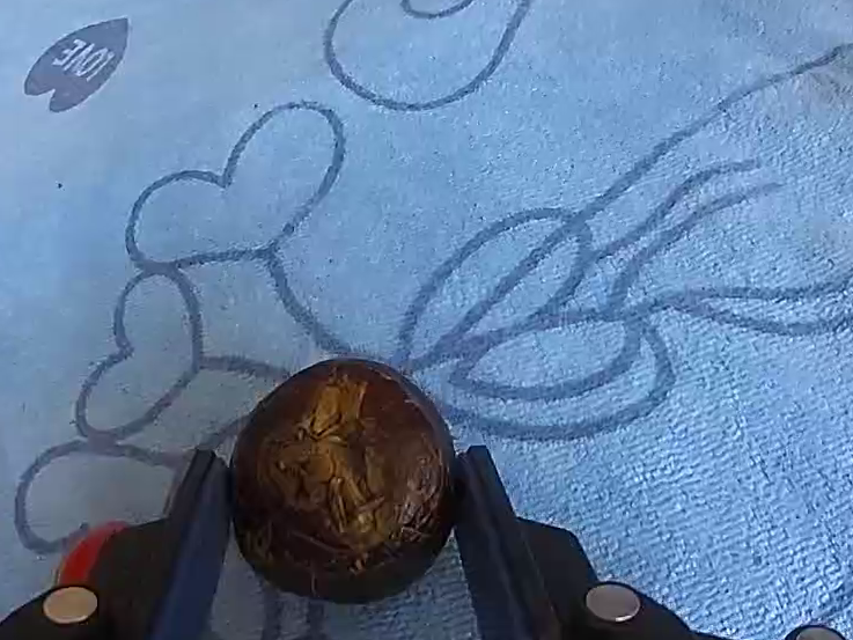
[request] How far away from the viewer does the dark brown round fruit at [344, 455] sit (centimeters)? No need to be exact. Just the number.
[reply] 11
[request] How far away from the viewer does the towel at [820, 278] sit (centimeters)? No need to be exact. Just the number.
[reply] 14
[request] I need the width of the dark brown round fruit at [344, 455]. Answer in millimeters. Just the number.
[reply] 35
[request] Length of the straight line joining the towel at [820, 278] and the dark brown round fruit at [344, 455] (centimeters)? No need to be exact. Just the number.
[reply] 12
